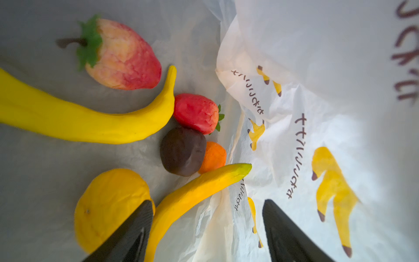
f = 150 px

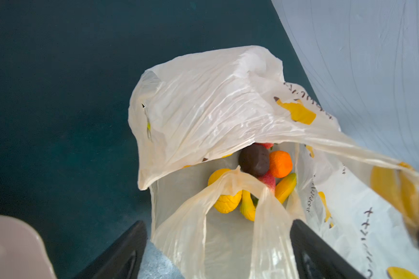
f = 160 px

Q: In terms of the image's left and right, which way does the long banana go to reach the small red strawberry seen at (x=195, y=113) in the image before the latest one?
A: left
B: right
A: B
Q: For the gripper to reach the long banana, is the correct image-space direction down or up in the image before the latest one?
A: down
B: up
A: B
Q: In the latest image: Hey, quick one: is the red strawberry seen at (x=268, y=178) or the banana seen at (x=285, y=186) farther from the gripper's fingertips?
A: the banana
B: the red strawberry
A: A
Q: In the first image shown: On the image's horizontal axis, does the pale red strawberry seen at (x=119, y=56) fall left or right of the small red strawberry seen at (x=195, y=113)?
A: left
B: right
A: A
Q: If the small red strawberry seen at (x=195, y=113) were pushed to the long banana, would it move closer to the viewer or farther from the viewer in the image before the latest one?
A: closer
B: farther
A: A
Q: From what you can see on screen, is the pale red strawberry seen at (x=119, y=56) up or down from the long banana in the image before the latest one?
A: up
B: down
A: A
